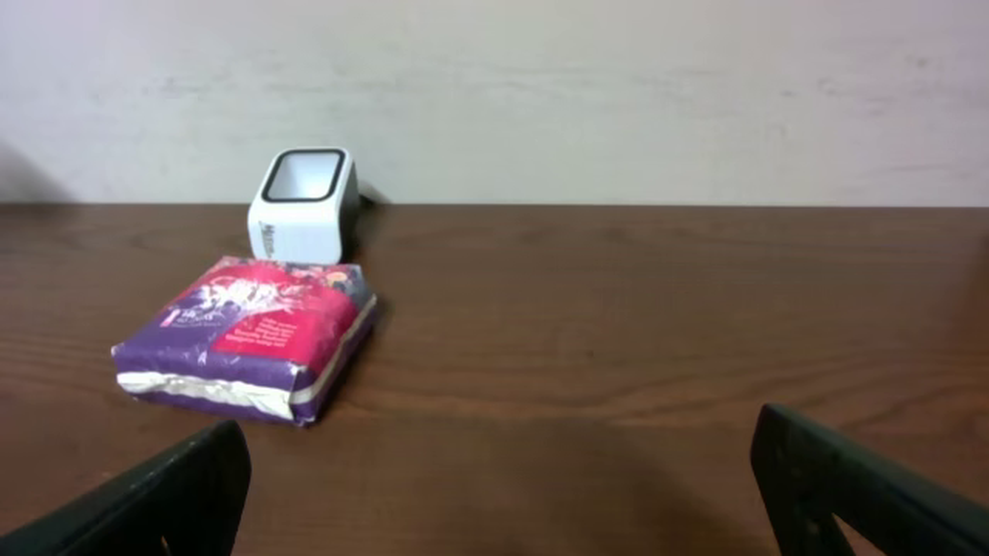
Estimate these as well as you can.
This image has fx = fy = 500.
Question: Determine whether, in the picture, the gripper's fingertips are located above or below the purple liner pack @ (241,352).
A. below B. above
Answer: A.

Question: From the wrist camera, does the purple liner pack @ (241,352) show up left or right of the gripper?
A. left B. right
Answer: A.

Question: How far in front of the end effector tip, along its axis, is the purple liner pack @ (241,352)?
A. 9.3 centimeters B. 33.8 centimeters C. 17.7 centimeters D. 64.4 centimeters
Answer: C.

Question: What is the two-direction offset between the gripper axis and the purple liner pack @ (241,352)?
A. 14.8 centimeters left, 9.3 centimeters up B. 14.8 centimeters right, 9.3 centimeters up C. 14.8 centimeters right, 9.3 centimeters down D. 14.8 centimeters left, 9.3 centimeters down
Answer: D.

